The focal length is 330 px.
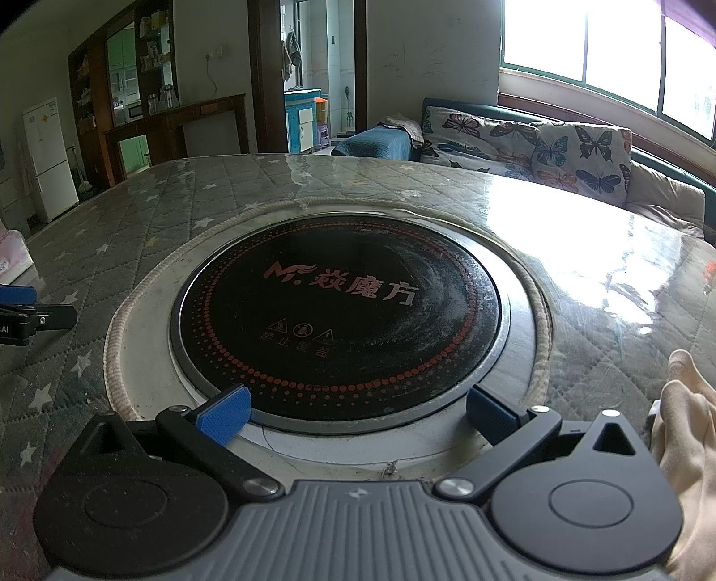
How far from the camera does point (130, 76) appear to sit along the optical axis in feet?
9.474

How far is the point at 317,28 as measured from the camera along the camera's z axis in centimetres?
306.5

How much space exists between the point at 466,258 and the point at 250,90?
8.099ft

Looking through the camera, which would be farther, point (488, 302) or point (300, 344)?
point (488, 302)

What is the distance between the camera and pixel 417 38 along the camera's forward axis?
144.6 cm

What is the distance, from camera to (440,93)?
5.301ft

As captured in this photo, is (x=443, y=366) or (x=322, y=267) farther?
(x=322, y=267)

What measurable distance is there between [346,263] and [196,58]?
9.356ft

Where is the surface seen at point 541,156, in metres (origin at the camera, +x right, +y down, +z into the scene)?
(0.925, -0.771, 1.366)

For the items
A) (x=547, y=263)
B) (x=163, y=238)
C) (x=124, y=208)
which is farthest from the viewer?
(x=124, y=208)

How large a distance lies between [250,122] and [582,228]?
97.69 inches

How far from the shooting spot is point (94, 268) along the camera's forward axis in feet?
0.871

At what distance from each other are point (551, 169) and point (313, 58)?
3.563m

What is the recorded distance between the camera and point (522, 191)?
1.336 ft

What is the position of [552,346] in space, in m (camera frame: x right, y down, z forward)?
(0.119, 0.022, 0.178)

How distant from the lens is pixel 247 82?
192.8 centimetres

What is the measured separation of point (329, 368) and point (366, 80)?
211.3 cm

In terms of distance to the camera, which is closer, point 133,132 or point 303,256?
point 303,256

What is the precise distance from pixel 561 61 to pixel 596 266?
8.700 feet

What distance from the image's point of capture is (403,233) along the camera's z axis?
0.298 meters

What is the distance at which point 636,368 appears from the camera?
15.7cm

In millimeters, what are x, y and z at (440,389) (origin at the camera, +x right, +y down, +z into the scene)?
(43, 42, 166)

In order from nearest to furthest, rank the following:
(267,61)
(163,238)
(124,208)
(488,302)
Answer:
(488,302), (163,238), (124,208), (267,61)
